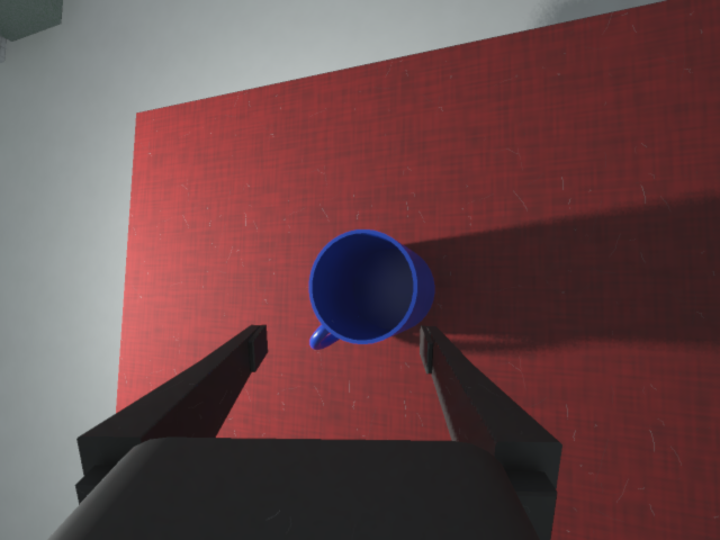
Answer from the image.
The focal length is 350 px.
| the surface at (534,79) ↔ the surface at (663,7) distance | 4.4 inches |
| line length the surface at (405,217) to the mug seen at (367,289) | 3.4 inches |
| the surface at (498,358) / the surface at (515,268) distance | 3.4 inches |
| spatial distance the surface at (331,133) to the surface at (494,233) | 8.5 inches |
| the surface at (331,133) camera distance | 15.8 inches |
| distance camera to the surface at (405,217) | 14.4 inches |
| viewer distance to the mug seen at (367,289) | 14.6 inches |
